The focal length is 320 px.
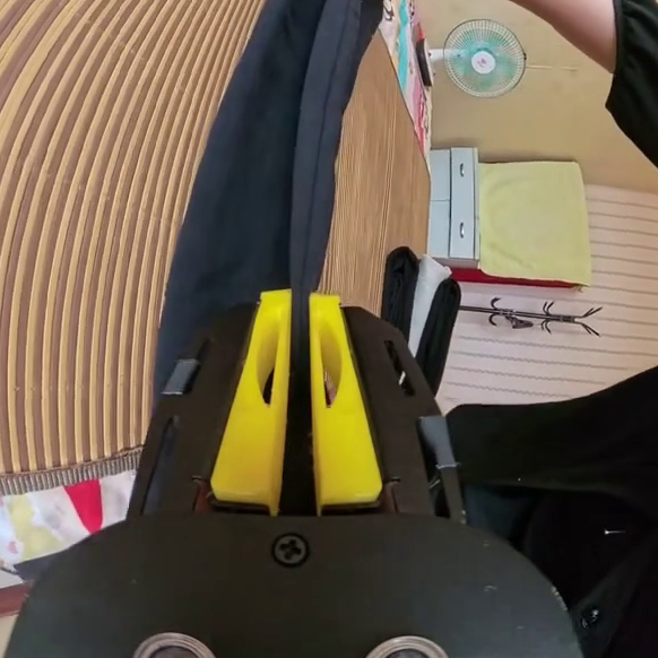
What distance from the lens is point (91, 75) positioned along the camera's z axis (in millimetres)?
144

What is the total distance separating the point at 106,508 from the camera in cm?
20.8

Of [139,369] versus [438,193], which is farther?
[438,193]

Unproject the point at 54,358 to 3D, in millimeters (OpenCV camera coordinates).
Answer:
(-192, 25, 173)

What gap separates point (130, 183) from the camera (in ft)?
0.676

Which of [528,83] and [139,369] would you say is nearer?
[139,369]

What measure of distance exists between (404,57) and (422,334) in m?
1.078

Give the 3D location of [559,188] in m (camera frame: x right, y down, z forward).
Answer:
(2.101, -1.206, 2.270)

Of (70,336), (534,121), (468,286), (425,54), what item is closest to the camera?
(70,336)

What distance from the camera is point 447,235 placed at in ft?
8.078

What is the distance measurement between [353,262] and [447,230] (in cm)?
218.8

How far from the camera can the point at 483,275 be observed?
8.663 feet

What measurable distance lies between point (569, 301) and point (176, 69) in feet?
10.903

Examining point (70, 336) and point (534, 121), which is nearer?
point (70, 336)

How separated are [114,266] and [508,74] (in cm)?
188.0

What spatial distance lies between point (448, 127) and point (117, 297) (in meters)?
2.880

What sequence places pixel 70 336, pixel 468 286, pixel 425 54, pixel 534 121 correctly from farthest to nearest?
pixel 468 286
pixel 534 121
pixel 425 54
pixel 70 336

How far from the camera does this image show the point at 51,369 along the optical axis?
171 mm

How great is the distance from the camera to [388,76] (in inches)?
29.11

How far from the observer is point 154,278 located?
0.804 feet

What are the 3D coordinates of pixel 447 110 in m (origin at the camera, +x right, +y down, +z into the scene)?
(0.959, -1.677, 2.033)

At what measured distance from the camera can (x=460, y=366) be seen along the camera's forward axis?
299.4 centimetres

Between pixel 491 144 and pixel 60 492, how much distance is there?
3249mm
